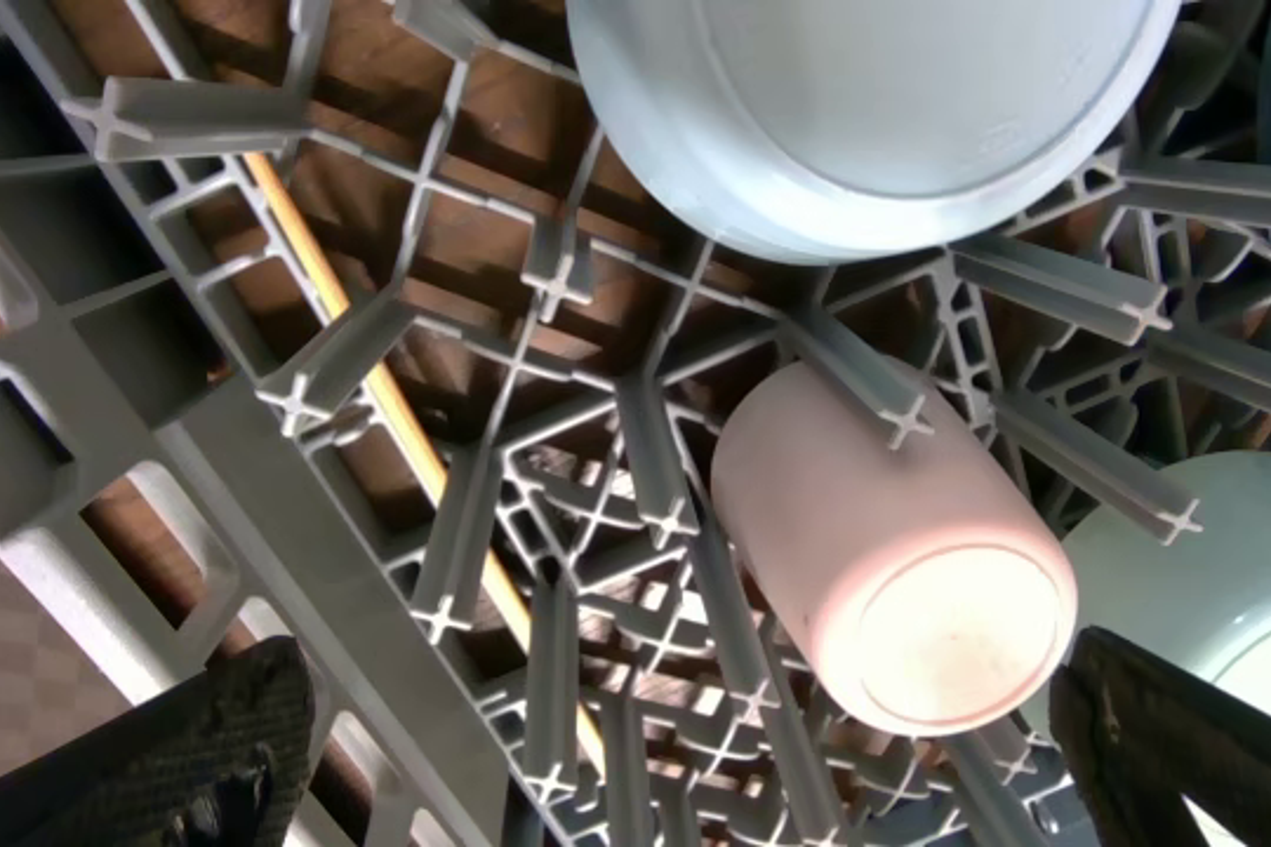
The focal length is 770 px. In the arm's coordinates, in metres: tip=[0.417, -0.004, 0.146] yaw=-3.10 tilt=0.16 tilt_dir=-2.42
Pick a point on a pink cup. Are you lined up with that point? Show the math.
Pink cup: at (902, 568)
Going straight down, the gripper lands at: (620, 426)
Gap right in the picture ~ 0.052 m
Gap up in the picture ~ -0.012 m
Picture right, in the arm's axes = (cos(yaw), sin(yaw)) = (cos(-3.10), sin(-3.10)) = (-0.999, -0.042)
Picture up, in the arm's axes = (-sin(yaw), cos(yaw)) = (0.042, -0.999)
Move = gap right * picture right + gap up * picture up = 0.052 * (-0.999, -0.042) + (-0.012) * (0.042, -0.999) = (-0.052, 0.010) m
New position = tip + move = (0.417, -0.004) + (-0.052, 0.010) = (0.365, 0.006) m
Length of the move = sqrt((-0.052)**2 + 0.010**2) = 0.053 m
Lined up (within 0.02 m)? 0.053 >= 0.02, so no
